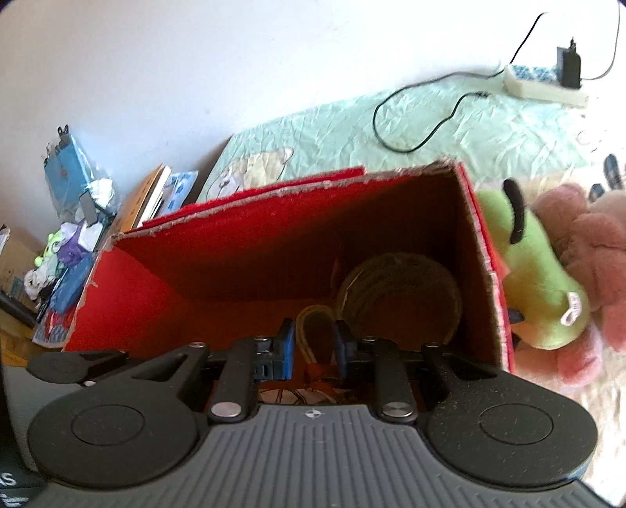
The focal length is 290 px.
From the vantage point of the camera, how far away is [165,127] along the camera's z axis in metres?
0.57

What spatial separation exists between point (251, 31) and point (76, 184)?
61.5 centimetres

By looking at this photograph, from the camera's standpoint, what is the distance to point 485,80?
39.8cm

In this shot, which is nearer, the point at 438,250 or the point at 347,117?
the point at 438,250

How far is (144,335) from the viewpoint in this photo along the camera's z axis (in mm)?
254

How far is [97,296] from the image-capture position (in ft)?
0.68

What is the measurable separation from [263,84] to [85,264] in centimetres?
54.9

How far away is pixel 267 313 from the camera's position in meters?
0.28

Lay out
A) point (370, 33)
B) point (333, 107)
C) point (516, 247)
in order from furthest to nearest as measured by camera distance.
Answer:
point (333, 107), point (370, 33), point (516, 247)

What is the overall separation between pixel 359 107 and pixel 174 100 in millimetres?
393

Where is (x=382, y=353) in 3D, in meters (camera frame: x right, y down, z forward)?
(0.021, 0.031, 0.086)

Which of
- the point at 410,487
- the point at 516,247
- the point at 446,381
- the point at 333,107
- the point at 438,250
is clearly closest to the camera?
the point at 410,487

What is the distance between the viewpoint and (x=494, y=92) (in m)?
0.37

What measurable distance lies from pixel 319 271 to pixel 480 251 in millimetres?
145

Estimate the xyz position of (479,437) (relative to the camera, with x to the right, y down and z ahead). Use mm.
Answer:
(33, 37, 43)

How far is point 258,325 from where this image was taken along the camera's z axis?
270mm

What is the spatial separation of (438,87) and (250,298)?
0.47 meters

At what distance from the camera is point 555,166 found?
24.9 cm

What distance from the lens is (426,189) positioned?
149 mm

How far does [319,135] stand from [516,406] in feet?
1.51

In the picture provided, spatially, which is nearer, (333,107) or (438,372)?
(438,372)

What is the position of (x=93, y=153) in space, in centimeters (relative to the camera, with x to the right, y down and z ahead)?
(-62.1, -28.0, 61.3)

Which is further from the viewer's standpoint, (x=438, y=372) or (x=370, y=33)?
(x=370, y=33)
